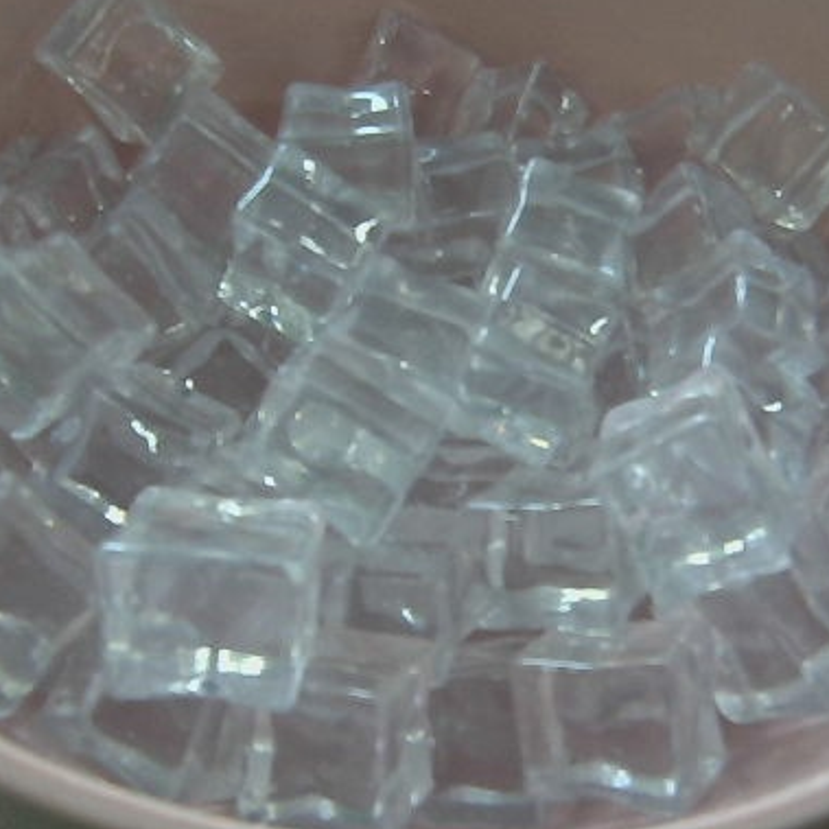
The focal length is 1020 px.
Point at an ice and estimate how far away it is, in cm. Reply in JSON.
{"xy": [117, 47], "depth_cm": 19.1}
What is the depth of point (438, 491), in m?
0.16
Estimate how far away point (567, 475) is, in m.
0.16
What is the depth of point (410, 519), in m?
0.16
